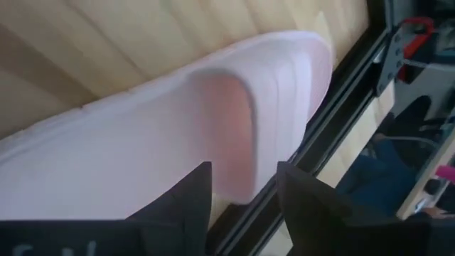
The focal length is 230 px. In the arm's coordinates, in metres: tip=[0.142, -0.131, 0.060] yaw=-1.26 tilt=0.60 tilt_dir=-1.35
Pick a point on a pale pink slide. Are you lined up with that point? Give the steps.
Pale pink slide: pixel (178, 135)
Spot straight below the gripper: (182, 121)
Error right in the image ≈ -0.003 m
Error up in the image ≈ -0.010 m
Image right, in the arm's axes = (cos(yaw), sin(yaw)) = (cos(-1.26), sin(-1.26)) = (0.306, -0.952)
Image up, in the arm's axes = (-sin(yaw), cos(yaw)) = (0.952, 0.306)
Move = error right × image right + error up × image up = -0.003 × (0.306, -0.952) + (-0.010) × (0.952, 0.306) = (-0.010, 0.000) m
Target = tip + move = (0.142, -0.131) + (-0.010, 0.000) = (0.132, -0.131) m
Distance to move = √((-0.010)² + 0.000²) = 0.010 m
Lined up (within 0.02 m)? 0.010 < 0.02, so yes
